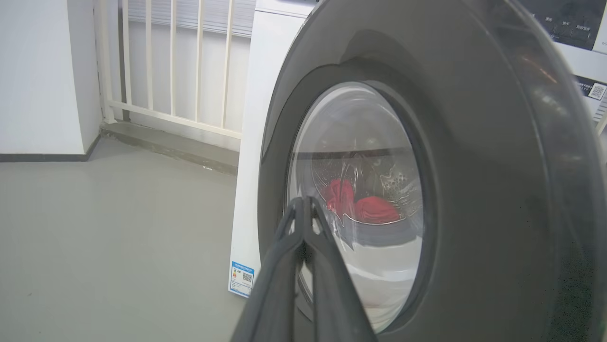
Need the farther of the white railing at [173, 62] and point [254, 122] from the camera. the white railing at [173, 62]
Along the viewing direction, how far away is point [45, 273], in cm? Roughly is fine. about 61 centimeters
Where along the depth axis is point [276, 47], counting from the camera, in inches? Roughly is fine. about 17 inches
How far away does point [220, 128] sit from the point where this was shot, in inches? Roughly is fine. about 48 inches
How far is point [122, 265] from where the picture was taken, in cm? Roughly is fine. about 69 centimeters
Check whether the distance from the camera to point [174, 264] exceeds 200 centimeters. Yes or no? no
